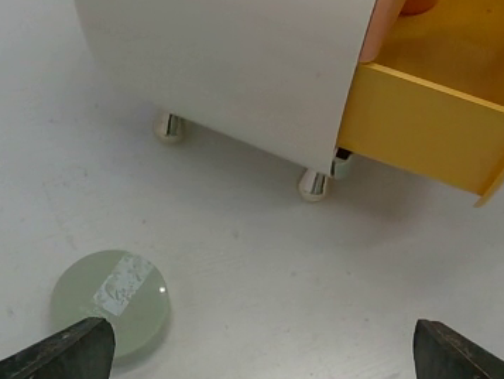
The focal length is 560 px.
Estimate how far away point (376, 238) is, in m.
0.43
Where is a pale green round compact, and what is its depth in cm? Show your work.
Pixel: (116, 286)
Endpoints: (63, 274), (165, 328)
Span in pixels = sqrt((165 - 63)^2 + (328 - 274)^2) = 115 px
Real span ≈ 7.8 cm
Depth = focal length * real span / span in pixels = 560 * 7.8 / 115 = 38.0 cm
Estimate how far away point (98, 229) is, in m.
0.41
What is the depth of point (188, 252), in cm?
41.1
